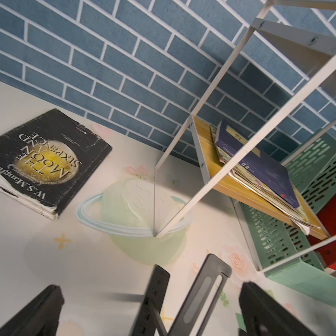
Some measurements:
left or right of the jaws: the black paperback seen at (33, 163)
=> left
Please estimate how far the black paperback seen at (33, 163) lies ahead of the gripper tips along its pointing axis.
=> 9.2 in
